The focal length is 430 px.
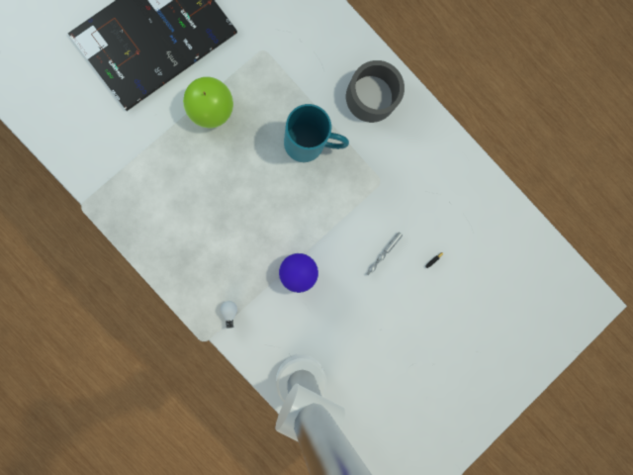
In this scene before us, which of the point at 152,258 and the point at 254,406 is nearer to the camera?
the point at 152,258

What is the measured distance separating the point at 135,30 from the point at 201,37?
113mm

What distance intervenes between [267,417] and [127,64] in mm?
1074

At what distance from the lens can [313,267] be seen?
0.711 metres

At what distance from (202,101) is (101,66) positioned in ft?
0.693

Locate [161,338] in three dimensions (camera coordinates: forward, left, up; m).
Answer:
(1.326, 0.481, -0.315)

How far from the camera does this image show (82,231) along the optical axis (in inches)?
51.58

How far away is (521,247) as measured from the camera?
31.97 inches

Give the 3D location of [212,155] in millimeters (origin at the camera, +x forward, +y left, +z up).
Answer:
(754, 184, 143)

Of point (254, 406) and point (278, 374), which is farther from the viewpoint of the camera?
point (254, 406)

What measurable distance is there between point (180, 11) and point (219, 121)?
8.76 inches

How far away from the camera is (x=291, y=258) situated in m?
0.711

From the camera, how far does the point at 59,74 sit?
2.404ft

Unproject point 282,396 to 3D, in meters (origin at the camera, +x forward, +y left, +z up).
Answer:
(0.723, 0.058, -0.265)

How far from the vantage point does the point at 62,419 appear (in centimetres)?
128.8

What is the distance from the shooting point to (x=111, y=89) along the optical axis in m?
0.732

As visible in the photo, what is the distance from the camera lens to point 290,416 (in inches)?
21.57

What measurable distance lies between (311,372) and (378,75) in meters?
0.533

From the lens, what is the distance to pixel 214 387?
1339 millimetres

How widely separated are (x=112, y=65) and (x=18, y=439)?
1.191m
